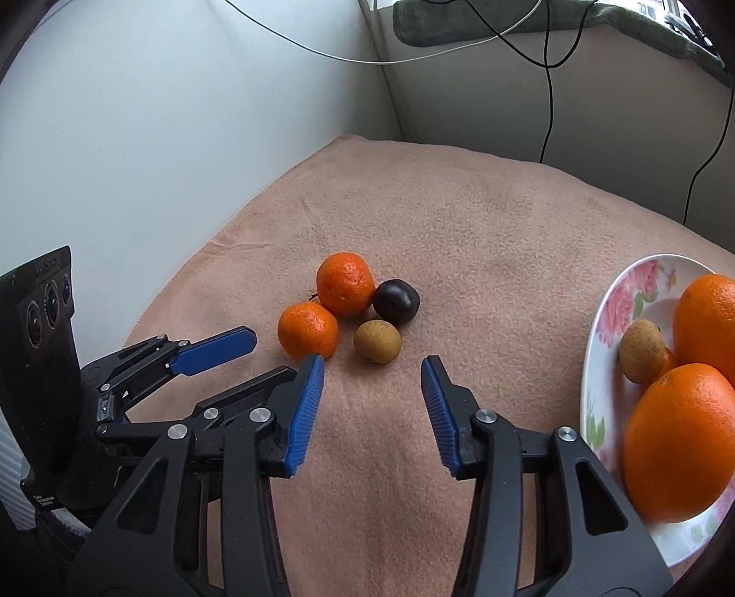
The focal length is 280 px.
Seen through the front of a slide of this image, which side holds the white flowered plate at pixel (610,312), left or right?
right
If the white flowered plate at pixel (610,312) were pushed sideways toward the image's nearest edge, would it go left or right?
right
